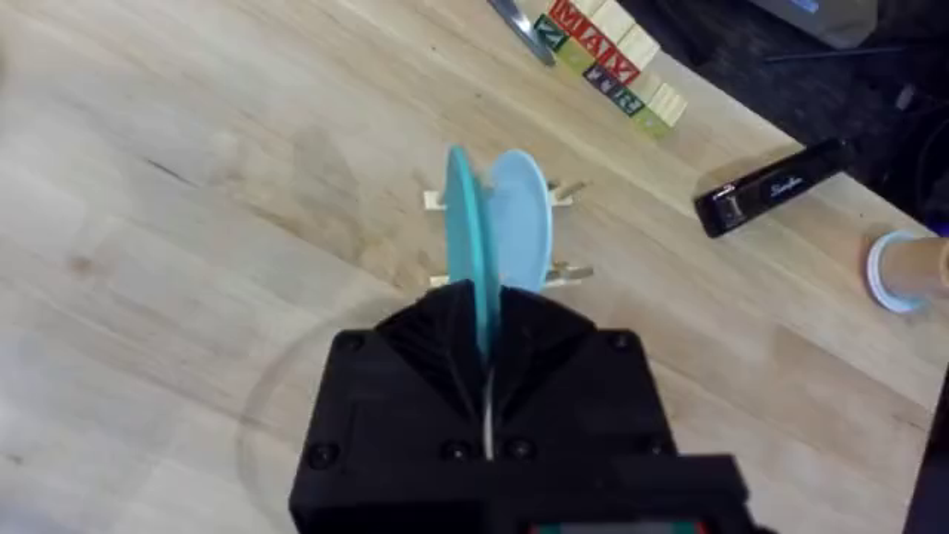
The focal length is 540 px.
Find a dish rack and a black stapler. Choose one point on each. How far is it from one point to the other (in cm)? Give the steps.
Dish rack: at (564, 273), depth: about 43.7 cm
Black stapler: at (761, 189), depth: about 45.4 cm
Gap across the image: about 18.2 cm
Depth gap = 45.4 - 43.7 = 1.7 cm
Straight-line distance = sqrt(gap across the image^2 + depth gap^2) = sqrt(18.2^2 + 1.7^2) = 18.3 cm
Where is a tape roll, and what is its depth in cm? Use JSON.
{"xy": [905, 273], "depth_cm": 51.8}
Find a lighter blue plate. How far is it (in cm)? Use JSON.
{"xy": [521, 220], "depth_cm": 36.4}
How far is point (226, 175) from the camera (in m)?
0.403
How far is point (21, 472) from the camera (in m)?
0.351
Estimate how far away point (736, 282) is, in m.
0.512
